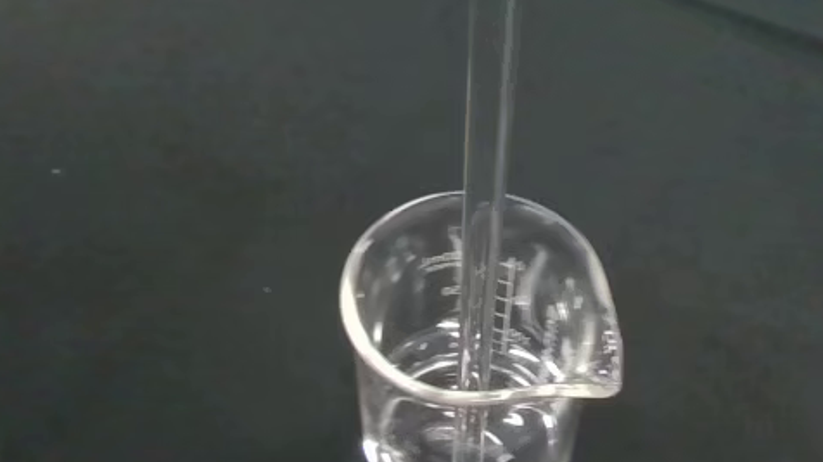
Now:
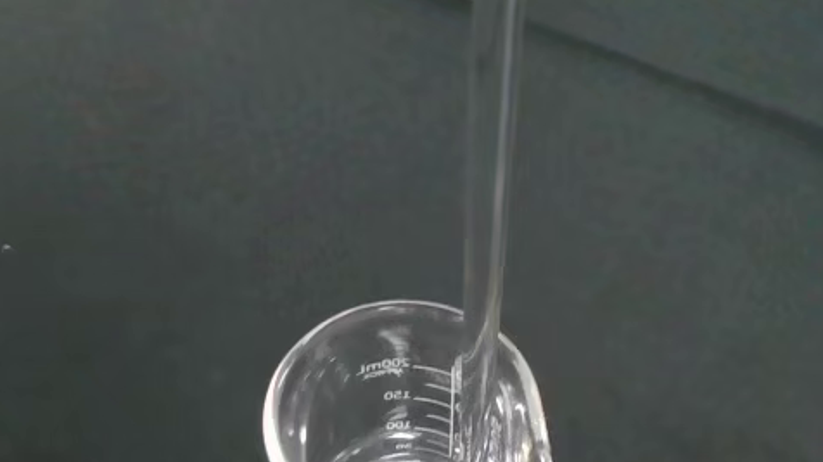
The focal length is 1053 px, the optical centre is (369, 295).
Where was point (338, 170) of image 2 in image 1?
[375, 95]
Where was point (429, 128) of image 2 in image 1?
[463, 54]
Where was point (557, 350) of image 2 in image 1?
hidden
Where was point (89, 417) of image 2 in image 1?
[145, 329]
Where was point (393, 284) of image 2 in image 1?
hidden
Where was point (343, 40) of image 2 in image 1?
out of view
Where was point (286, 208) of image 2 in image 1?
[326, 131]
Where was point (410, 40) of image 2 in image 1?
out of view
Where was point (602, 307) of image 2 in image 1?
[641, 219]
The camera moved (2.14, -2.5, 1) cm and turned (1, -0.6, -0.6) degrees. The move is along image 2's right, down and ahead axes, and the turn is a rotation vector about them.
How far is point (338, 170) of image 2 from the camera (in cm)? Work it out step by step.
Same point in image 1: (375, 95)
Lens distortion: small
Corrected for the turn = (375, 95) rotated by (-1, 0.6, 0.6) degrees = (388, 114)
Shift in y = 114 - 170 = -56 px
Pixels from centre = 114 - 295 = -181 px
Depth = (focal length × move down - pixels from centre × move ahead) / shift = (1053 × (-2.5) - (-181) × 1) / (-56) = (-2632.5 - (-181)) / (-56) = -2451.5 / (-56) = 43.8 cm
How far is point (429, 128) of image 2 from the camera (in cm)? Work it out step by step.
Same point in image 1: (463, 54)
Lens distortion: small
Corrected for the turn = (463, 54) rotated by (-1, 0.6, 0.6) degrees = (476, 74)
Shift in y = 74 - 128 = -54 px
Pixels from centre = 74 - 295 = -221 px
Depth = (focal length × move down - pixels from centre × move ahead) / shift = (1053 × (-2.5) - (-221) × 1) / (-54) = (-2632.5 - (-221)) / (-54) = -2411.5 / (-54) = 44.7 cm
